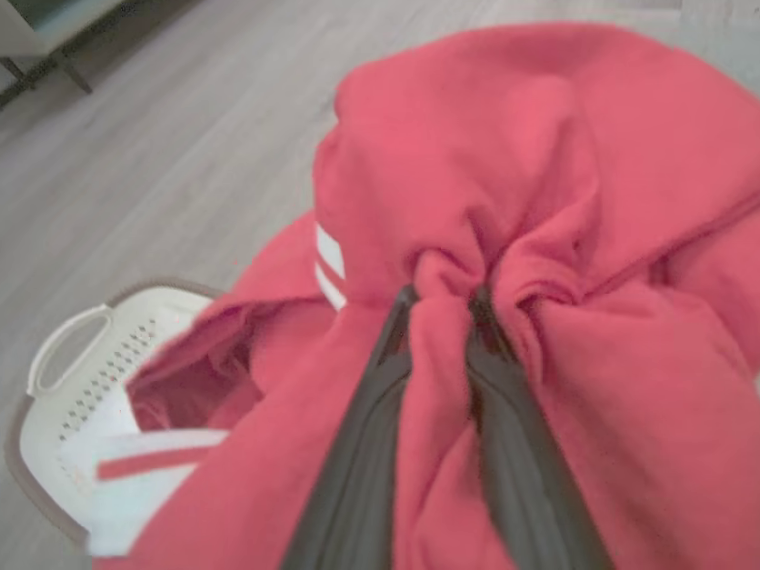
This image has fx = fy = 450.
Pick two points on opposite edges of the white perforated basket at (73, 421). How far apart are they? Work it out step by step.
Physical size: about 24.2 cm
Endpoints: (31, 500), (149, 282)
Apparent size = sqrt((149 - 31)^2 + (500 - 282)^2) = 248 px
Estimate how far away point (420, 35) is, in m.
1.045
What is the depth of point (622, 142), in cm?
12.9
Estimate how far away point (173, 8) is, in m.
1.500
